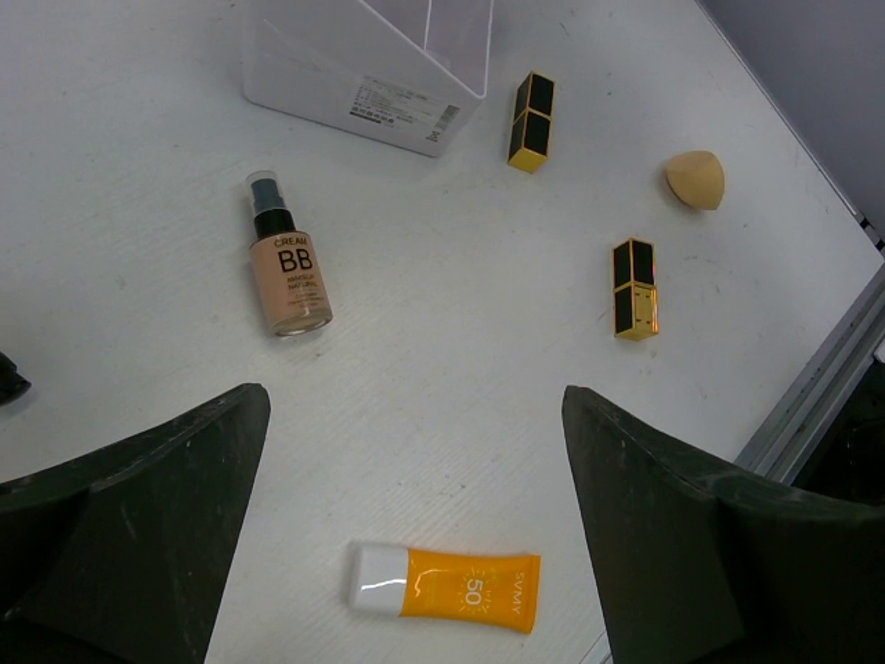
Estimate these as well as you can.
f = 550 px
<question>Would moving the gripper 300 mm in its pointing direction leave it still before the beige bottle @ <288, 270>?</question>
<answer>Nope</answer>
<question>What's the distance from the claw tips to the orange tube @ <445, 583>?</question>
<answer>7.7 in</answer>
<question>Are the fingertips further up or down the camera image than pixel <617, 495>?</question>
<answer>Up</answer>
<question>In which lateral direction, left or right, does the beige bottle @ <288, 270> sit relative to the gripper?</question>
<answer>Left</answer>
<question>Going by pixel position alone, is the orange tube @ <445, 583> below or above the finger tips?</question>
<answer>Below</answer>
